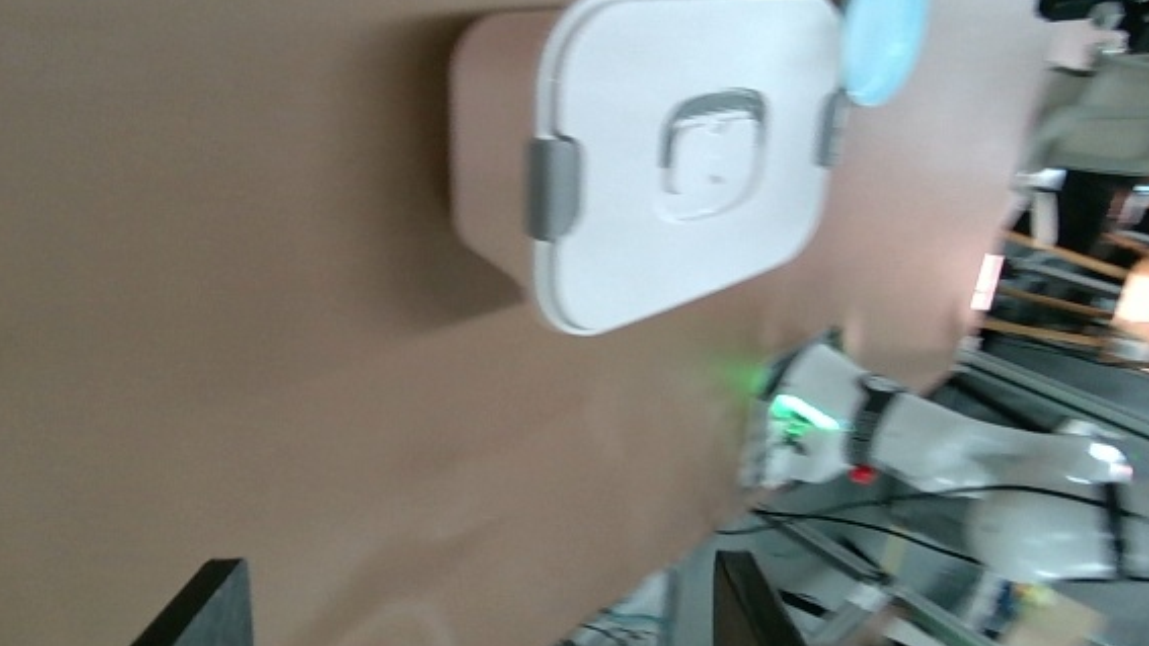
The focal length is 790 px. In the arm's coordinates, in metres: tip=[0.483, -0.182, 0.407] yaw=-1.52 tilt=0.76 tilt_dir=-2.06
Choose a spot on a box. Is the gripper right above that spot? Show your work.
Box: at (685, 154)
Where the gripper would land: (65, 150)
Offset right in the picture ≈ 0.360 m
Offset up in the picture ≈ -0.045 m
Picture right, in the arm's axes = (cos(yaw), sin(yaw)) = (cos(-1.52), sin(-1.52)) = (0.051, -0.999)
Picture up, in the arm's axes = (-sin(yaw), cos(yaw)) = (0.999, 0.051)
Move = offset right * picture right + offset up * picture up = 0.360 * (0.051, -0.999) + (-0.045) * (0.999, 0.051) = (-0.027, -0.362) m
Target = tip + move = (0.483, -0.182) + (-0.027, -0.362) = (0.456, -0.544) m
Distance to move = sqrt((-0.027)^2 + (-0.362)^2) = 0.363 m
Lined up (within 0.02 m)? 0.363 >= 0.02, so no
